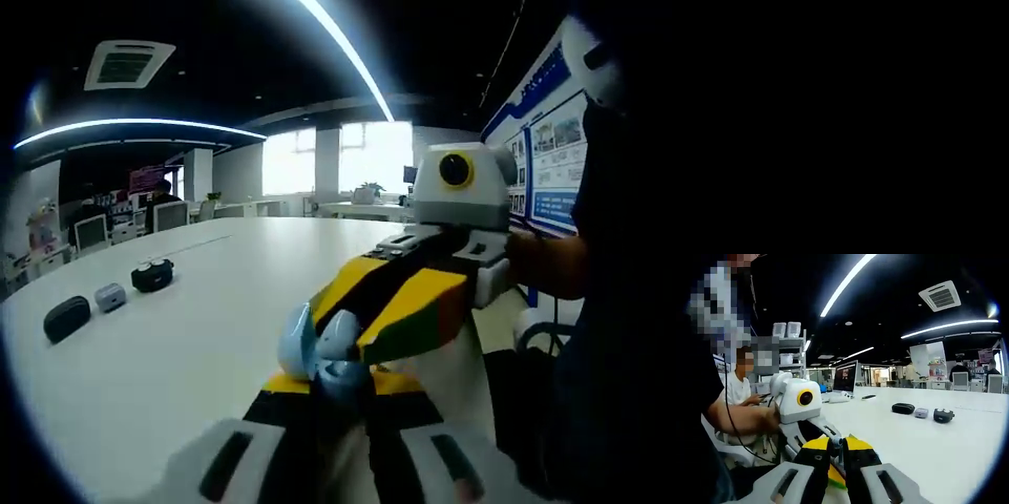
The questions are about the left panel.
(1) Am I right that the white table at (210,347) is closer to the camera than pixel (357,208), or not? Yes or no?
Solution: Yes
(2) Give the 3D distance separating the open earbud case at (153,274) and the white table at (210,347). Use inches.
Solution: 7.0 in
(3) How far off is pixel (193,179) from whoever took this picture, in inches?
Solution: 191.3 in
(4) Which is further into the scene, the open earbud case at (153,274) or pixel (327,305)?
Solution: The open earbud case at (153,274)
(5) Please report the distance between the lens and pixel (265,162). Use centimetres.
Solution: 530.7 cm
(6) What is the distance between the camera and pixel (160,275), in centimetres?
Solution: 22.9 cm
